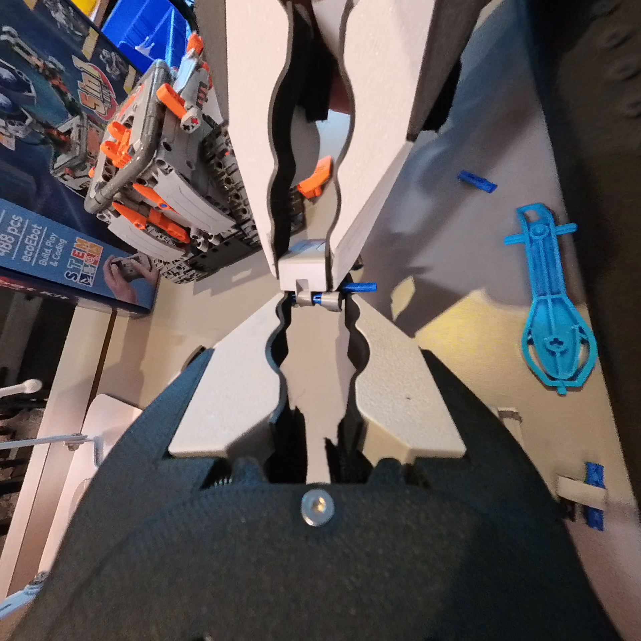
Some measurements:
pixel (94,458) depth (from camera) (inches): 12.2
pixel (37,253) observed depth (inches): 10.0
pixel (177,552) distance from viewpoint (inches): 1.7
